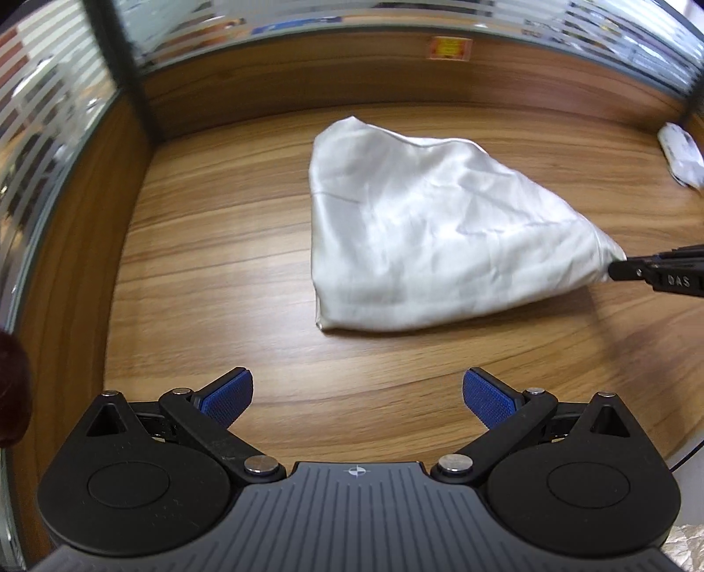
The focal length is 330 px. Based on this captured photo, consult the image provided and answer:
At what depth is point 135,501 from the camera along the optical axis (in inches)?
1.60

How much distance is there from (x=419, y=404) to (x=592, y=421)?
20.8 centimetres

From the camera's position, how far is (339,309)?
27.5 cm

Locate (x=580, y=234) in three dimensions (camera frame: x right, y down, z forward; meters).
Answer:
(0.206, -0.050, 0.251)

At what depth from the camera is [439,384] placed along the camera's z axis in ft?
0.901

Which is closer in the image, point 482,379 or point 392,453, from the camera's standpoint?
point 482,379

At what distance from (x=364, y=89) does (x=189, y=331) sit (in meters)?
0.427

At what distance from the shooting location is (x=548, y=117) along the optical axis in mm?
485

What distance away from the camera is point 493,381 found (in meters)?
0.112

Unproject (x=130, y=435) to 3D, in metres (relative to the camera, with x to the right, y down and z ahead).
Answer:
(-0.056, 0.036, 0.060)

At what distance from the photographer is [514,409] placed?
91mm

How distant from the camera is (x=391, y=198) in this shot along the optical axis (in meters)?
0.305

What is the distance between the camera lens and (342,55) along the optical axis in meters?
0.392

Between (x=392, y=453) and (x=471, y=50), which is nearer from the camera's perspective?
(x=392, y=453)

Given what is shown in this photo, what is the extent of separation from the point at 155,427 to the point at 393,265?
0.222 m

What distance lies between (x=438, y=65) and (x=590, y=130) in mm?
349

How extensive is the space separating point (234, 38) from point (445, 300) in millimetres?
439

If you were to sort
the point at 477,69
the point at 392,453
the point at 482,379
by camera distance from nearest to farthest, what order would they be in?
1. the point at 482,379
2. the point at 392,453
3. the point at 477,69

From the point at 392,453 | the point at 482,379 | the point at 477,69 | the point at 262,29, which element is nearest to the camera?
the point at 482,379

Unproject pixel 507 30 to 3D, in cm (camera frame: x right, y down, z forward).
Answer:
(24.6, -42.5, 37.1)

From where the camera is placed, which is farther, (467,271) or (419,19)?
(419,19)

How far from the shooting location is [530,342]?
29.2cm

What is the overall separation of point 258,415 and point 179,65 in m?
0.464
